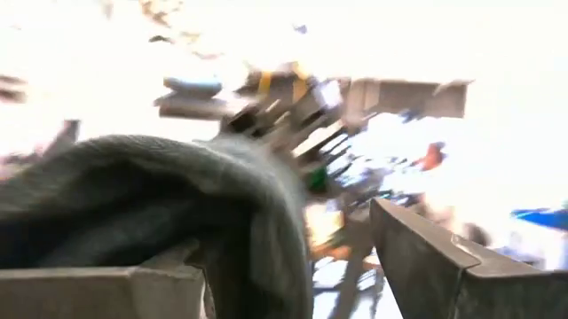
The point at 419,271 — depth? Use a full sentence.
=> The range from the camera to the point at 419,271 is 74 millimetres.
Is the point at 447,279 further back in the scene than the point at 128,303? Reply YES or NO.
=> YES
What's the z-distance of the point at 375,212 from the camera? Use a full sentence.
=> From where the picture was taken, the point at 375,212 is about 101 millimetres away.
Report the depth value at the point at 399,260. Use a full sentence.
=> From the viewpoint of this photo, the point at 399,260 is 84 millimetres away.
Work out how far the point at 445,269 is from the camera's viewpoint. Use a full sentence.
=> The distance between the lens and the point at 445,269 is 64 millimetres.
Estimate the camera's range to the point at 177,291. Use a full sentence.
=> The point at 177,291 lies at roughly 49 millimetres from the camera.
